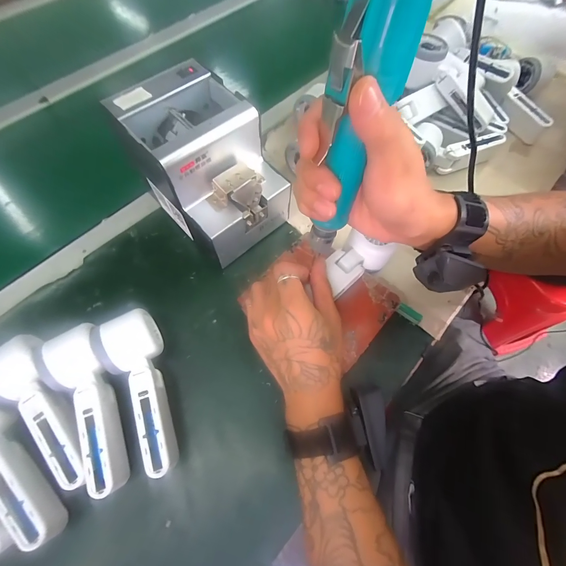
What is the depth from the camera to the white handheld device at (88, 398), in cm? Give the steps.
Edges: (63, 333), (112, 492)
Physical span across the line of sight ~ 16.8 cm
Apparent span = sqrt((112 - 63)**2 + (492 - 333)**2) = 166 px
Focal length ~ 290 px
Distance = focal length * physical span / apparent span = 290 * 16.8 / 166 = 29.3 cm
